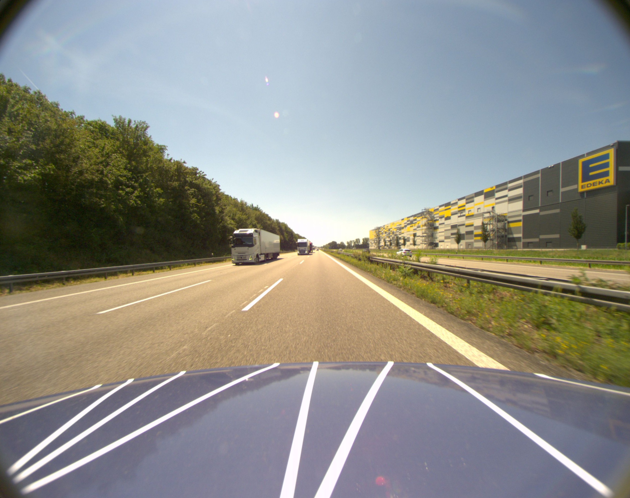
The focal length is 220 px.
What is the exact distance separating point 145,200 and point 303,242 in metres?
35.7

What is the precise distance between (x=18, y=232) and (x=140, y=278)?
6347mm

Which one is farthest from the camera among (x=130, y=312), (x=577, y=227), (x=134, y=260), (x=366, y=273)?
(x=577, y=227)

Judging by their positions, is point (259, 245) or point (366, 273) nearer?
point (366, 273)

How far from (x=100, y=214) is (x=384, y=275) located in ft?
74.9

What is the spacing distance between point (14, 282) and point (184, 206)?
68.0ft

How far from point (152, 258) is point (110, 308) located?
1846 cm

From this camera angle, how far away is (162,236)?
25.0m

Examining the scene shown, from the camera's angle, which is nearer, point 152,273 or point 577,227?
point 152,273

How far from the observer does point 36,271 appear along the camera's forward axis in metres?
12.5

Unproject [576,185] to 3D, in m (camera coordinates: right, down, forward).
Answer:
(77.89, -19.72, 66.31)

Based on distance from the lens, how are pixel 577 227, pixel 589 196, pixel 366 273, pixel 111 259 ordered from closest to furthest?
pixel 366 273 → pixel 111 259 → pixel 577 227 → pixel 589 196

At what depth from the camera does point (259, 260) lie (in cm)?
2522

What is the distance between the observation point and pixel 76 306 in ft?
23.3

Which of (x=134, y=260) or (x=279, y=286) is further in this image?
(x=134, y=260)

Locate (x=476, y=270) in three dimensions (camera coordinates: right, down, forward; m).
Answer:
(11.81, 1.37, 16.30)

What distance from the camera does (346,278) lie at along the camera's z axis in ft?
39.4

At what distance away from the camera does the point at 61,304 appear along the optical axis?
294 inches

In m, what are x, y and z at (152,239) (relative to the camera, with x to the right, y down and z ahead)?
(-17.72, -1.27, 23.88)

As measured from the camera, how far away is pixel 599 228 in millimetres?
60733

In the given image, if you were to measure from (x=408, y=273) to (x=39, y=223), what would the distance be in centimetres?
2248

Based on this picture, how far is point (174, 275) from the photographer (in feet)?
51.4

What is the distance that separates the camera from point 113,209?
18.1 metres
